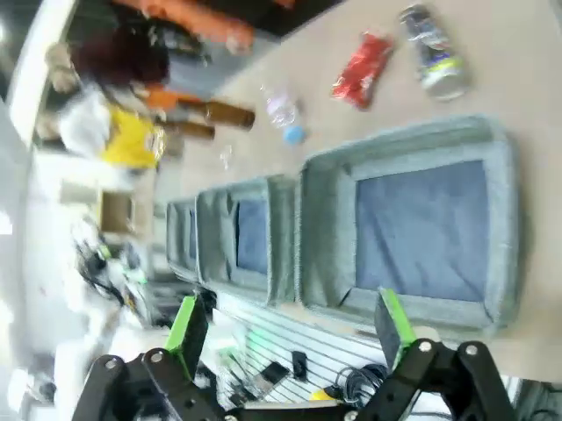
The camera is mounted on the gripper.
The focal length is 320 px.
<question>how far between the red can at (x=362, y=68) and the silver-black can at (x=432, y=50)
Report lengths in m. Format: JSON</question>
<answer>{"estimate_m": 0.127}</answer>
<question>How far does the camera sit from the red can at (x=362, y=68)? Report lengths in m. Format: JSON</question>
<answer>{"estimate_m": 0.425}</answer>
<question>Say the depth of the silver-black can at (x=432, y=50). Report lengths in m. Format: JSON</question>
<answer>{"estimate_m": 0.317}</answer>
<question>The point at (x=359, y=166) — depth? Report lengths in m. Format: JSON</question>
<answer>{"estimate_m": 0.451}</answer>
